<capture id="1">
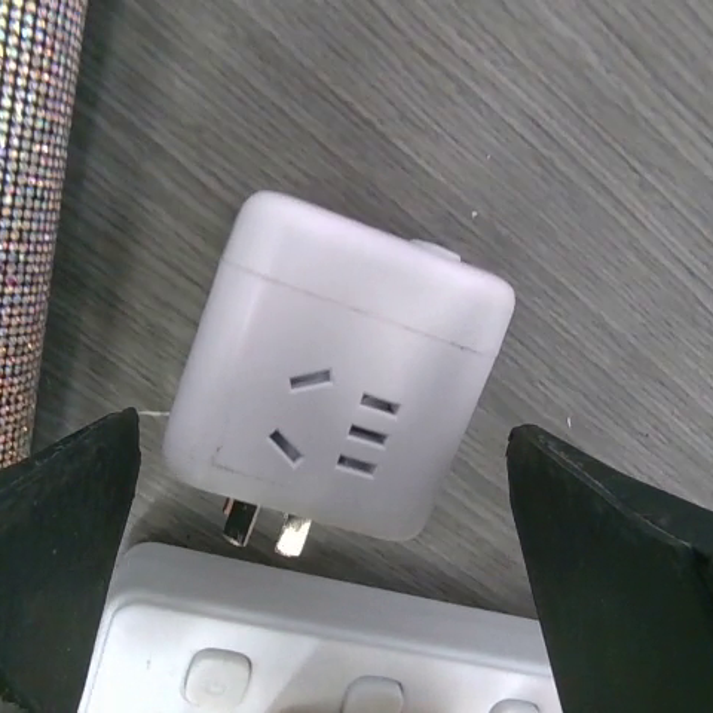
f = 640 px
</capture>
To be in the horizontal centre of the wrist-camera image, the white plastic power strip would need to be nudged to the right.
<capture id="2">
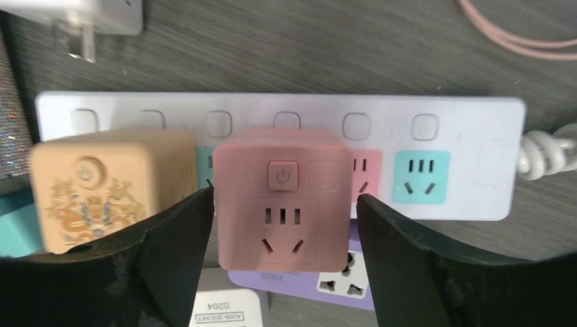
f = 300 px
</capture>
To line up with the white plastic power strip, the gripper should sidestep right.
